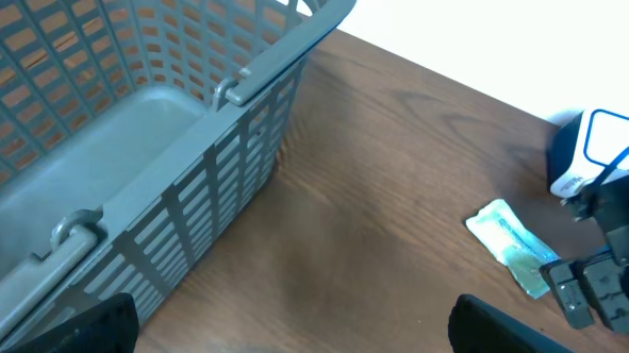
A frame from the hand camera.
> Report fingertip-to-large grey slatted basket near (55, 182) range.
437 mm.
